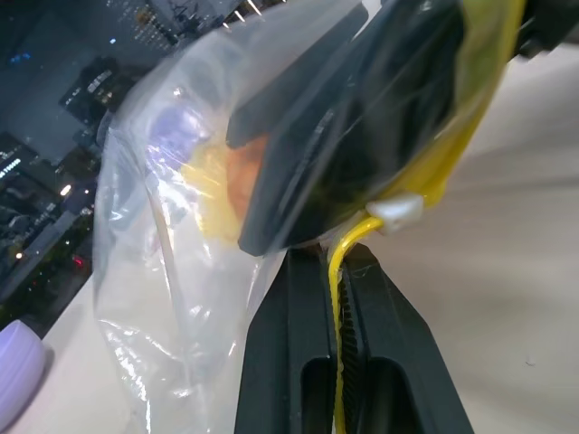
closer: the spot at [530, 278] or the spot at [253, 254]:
spot at [253, 254]
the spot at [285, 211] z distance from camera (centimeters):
7.7
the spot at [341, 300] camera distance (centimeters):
7.3
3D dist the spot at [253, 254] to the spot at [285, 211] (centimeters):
1.9
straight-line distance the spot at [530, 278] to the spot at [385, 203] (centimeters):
8.0
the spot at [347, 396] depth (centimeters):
6.6
